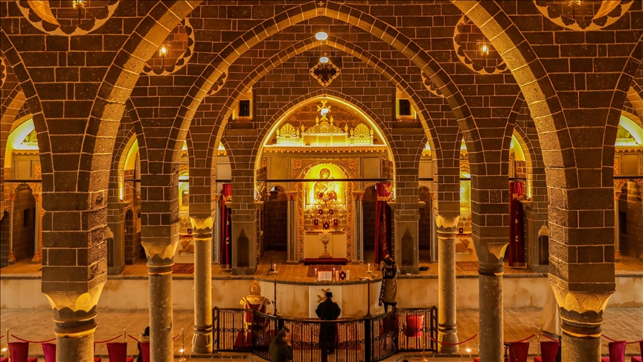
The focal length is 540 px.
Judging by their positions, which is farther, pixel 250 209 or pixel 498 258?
pixel 250 209

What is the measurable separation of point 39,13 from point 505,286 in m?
13.4

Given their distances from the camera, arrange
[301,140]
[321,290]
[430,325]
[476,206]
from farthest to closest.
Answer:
[301,140], [321,290], [430,325], [476,206]

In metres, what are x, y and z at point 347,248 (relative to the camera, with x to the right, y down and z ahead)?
(0.83, 2.18, 17.56)

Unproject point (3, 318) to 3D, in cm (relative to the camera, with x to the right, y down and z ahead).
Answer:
(-844, 364, 1437)

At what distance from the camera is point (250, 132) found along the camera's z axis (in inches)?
601

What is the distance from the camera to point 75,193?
17.0 feet

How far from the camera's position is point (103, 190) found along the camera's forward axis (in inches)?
219

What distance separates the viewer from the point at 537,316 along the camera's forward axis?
558 inches

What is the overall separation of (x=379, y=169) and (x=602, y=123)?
11972 millimetres

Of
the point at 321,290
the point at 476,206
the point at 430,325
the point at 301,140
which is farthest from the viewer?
the point at 301,140

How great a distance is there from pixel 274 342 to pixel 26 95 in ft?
17.2

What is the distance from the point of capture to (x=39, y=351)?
1208cm

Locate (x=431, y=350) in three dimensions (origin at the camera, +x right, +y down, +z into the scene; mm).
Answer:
(2263, 3491, 11164)

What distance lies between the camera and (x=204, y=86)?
26.3 feet

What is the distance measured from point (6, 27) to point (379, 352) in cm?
851

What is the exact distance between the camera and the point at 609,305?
14875 mm

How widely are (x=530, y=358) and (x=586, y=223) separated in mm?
7206

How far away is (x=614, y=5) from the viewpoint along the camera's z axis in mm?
4965

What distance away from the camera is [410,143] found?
49.0 feet

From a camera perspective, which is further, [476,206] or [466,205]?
[466,205]

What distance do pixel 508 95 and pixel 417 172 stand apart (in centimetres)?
690

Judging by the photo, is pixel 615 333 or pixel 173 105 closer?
pixel 173 105
